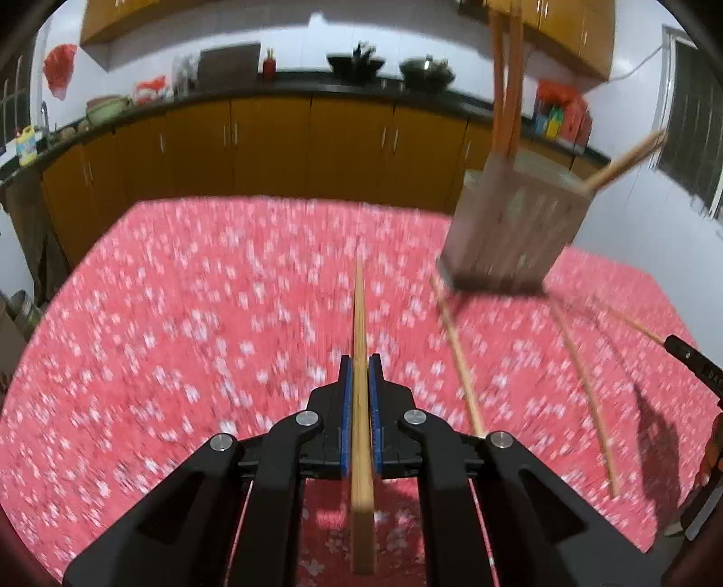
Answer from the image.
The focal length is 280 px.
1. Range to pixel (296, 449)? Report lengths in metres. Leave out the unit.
0.065
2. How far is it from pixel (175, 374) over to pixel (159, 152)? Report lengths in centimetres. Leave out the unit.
148.7
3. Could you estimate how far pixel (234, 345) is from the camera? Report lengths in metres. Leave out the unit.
0.195
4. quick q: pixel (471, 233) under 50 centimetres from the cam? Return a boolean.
true
